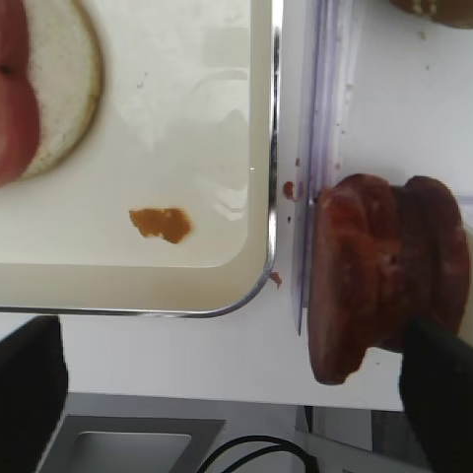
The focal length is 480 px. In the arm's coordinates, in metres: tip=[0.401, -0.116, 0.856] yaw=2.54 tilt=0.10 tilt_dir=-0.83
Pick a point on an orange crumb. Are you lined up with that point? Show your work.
Orange crumb: at (160, 224)
Where the gripper would land: (253, 228)
Error right in the image ~ -0.040 m
Error up in the image ~ -0.001 m
Image right, in the arm's axes = (cos(yaw), sin(yaw)) = (cos(2.54), sin(2.54)) = (-0.824, 0.566)
Image up, in the arm's axes = (-sin(yaw), cos(yaw)) = (-0.566, -0.824)
Move = error right * image right + error up * image up = -0.040 * (-0.824, 0.566) + (-0.001) * (-0.566, -0.824) = (0.034, -0.022) m
Target = tip + move = (0.401, -0.116) + (0.034, -0.022) = (0.435, -0.138) m
Distance to move = sqrt(0.034**2 + (-0.022)**2) = 0.040 m
Lined up (within 0.02 m)? 0.040 >= 0.02, so no
